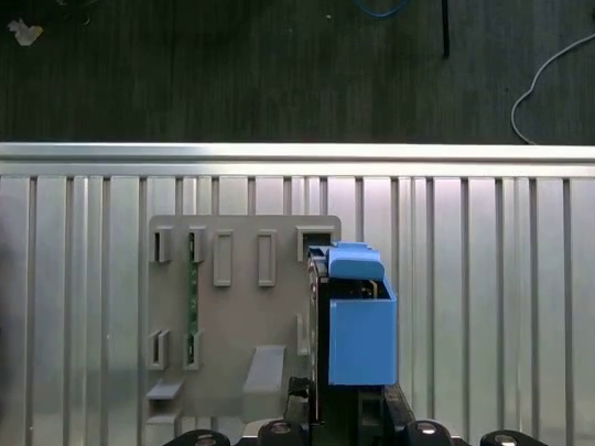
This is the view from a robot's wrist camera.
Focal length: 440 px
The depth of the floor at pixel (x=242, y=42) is 1300 millimetres.
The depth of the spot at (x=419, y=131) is 1294 millimetres.
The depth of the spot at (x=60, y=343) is 484 millimetres.
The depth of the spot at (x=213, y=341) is 474 millimetres.
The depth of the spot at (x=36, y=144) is 482 millimetres.
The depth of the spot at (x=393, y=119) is 1295 millimetres.
